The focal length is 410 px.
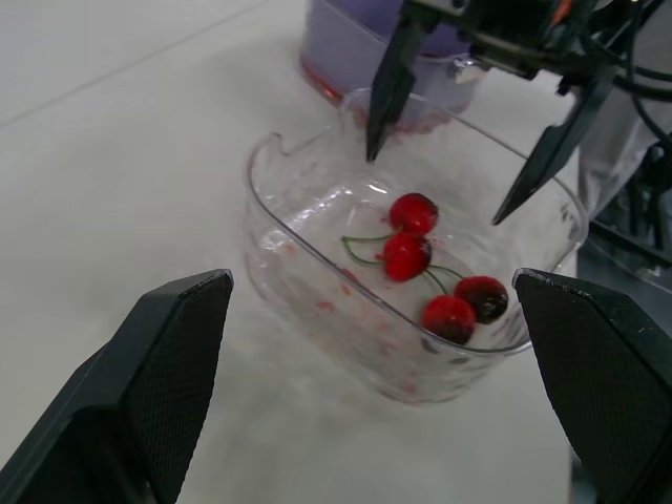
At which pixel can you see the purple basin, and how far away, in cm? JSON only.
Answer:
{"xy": [353, 47], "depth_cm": 30.9}

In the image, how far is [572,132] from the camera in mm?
174

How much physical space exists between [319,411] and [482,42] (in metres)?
0.179

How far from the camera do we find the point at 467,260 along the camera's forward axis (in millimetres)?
267

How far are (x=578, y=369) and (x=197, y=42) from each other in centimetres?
39.8

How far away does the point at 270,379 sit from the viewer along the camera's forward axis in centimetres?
18.6

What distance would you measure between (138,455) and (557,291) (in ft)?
0.267

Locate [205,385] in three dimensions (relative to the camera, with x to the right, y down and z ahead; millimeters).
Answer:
(-26, 26, 81)

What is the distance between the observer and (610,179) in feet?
3.129

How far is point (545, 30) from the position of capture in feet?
0.549

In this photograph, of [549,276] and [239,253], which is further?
[239,253]

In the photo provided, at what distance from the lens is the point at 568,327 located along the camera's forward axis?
0.079 metres

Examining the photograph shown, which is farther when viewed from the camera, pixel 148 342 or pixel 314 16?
pixel 314 16

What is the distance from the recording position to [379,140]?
24.5 centimetres

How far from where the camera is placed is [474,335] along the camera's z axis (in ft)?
0.739

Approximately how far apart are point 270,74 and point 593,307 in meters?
0.347

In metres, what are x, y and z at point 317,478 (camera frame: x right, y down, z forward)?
(-0.008, 0.089, 0.163)

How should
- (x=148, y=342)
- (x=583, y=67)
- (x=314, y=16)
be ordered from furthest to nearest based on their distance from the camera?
1. (x=314, y=16)
2. (x=583, y=67)
3. (x=148, y=342)
